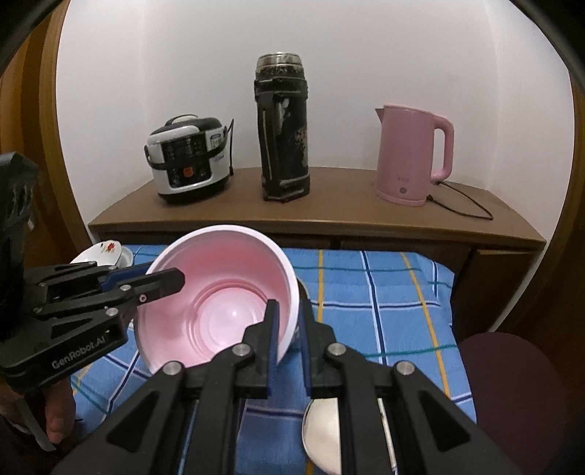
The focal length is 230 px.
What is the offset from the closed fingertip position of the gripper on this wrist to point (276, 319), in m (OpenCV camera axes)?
(-0.006, -0.003, -0.025)

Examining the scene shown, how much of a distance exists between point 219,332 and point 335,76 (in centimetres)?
76.1

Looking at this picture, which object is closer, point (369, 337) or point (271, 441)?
point (271, 441)

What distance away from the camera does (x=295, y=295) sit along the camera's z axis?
0.405ft

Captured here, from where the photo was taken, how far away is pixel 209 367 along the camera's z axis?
0.224 ft

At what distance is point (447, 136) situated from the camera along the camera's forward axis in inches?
14.65

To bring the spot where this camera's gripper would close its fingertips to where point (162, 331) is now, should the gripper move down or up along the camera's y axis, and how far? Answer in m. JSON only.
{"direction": "down", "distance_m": 0.025}

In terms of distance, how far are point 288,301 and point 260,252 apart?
0.138ft

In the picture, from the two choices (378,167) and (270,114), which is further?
(378,167)

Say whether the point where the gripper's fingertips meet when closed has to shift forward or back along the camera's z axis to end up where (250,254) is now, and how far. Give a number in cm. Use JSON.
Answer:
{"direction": "forward", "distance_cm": 3.3}

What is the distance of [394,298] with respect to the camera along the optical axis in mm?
302

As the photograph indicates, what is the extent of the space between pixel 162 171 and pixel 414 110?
23.31 inches

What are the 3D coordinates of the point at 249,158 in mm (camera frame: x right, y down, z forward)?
(-132, -331, 750)

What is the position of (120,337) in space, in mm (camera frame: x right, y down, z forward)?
(-83, 44, 83)

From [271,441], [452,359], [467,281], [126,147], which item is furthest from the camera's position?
[126,147]

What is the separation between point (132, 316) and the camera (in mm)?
102

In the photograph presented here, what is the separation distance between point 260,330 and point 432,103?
2.830 ft

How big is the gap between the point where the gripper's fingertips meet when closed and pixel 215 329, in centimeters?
7.3

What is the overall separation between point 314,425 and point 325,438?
0.028 metres

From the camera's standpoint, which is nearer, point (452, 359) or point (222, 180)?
point (452, 359)

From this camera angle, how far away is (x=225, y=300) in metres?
0.176

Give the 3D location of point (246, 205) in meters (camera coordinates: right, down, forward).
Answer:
(-0.088, -0.100, 0.488)

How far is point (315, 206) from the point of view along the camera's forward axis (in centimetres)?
46.2

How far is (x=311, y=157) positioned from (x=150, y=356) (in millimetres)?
743

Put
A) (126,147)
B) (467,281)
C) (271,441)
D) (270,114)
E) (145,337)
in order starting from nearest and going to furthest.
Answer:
1. (145,337)
2. (271,441)
3. (270,114)
4. (467,281)
5. (126,147)

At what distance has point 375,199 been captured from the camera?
49.4 cm

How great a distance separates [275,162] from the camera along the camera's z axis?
1.418ft
